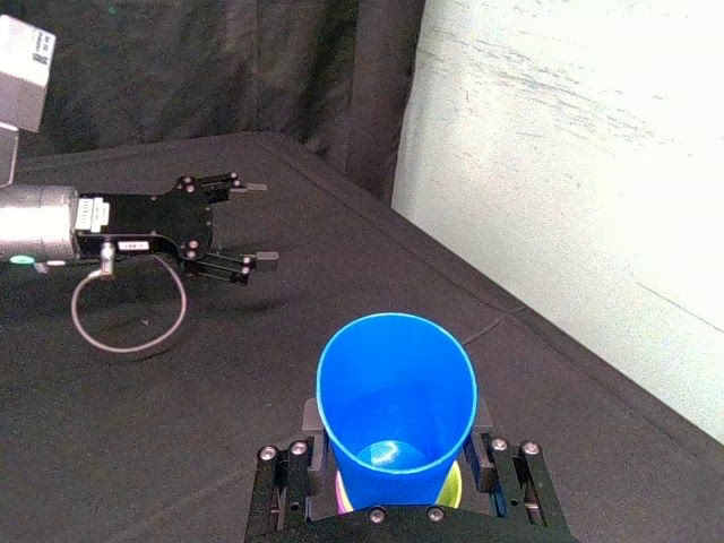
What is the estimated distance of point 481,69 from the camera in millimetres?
771

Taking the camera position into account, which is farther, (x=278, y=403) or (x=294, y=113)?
(x=294, y=113)

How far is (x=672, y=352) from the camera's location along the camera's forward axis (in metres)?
0.638

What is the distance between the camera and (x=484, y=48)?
752 mm

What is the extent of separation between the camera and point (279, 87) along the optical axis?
0.791 m

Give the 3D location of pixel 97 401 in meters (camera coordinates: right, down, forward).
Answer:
(-0.208, 0.095, 0.342)

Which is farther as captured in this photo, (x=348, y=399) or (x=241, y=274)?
(x=241, y=274)

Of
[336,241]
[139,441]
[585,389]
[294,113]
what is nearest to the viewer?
[139,441]

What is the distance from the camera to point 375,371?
0.191 meters

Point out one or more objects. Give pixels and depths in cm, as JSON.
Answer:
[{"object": "blue cup", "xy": [397, 395], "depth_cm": 19.8}]

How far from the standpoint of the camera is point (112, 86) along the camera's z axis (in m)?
0.655

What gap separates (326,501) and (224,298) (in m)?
0.233

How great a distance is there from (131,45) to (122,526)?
64.0 centimetres

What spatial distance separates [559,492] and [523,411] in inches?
2.84

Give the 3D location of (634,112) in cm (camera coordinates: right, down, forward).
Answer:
(36.0, -22.4, 59.3)

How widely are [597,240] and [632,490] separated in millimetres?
441

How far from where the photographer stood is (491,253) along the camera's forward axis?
34.37 inches

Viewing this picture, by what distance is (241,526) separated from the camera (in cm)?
28.3
